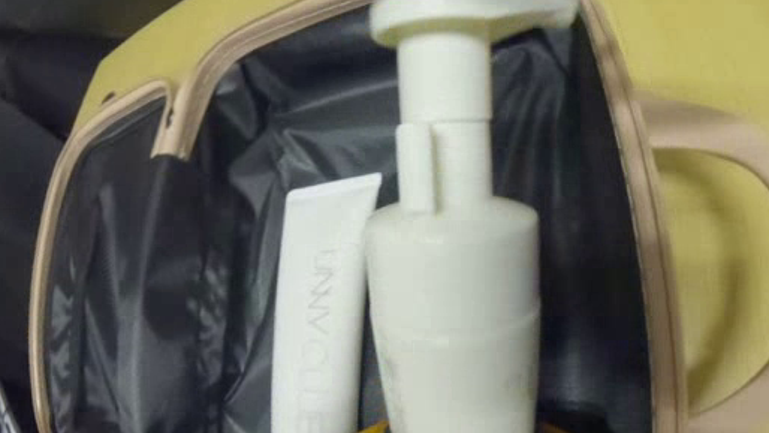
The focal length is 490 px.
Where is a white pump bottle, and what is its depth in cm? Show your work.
Pixel: (452, 328)
Endpoints: (364, 256), (539, 274)
Size in the image = √((539 − 364)² + (274 − 256)²) = 176 px
Physical size ≈ 3.8 cm
Distance = focal length × physical size ÷ size in the image = 490 × 3.8 ÷ 176 = 10.6 cm
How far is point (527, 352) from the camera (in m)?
0.109
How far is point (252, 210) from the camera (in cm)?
25.5
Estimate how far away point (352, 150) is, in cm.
24.2
